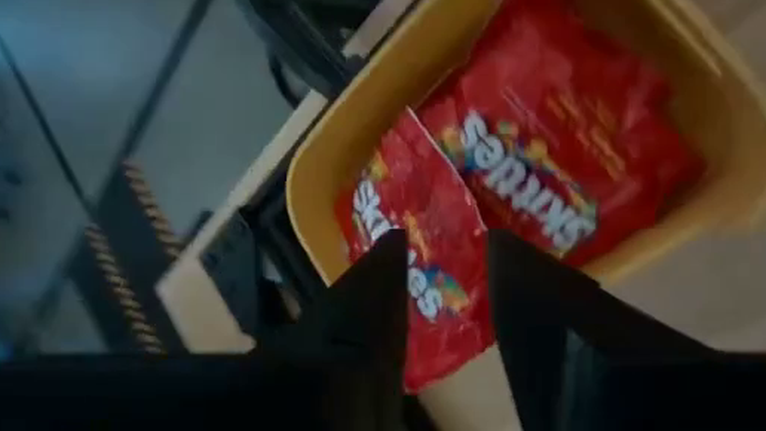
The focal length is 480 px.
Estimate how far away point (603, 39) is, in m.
0.151
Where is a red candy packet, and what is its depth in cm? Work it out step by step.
Location: (411, 195)
Edges: (378, 149), (468, 359)
Size in pixels = √((468 − 378)² + (359 − 149)²) = 228 px
Physical size ≈ 8.2 cm
Distance = focal length × physical size ÷ size in pixels = 480 × 8.2 ÷ 228 = 17.3 cm
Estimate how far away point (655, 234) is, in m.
0.152
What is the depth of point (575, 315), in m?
0.066
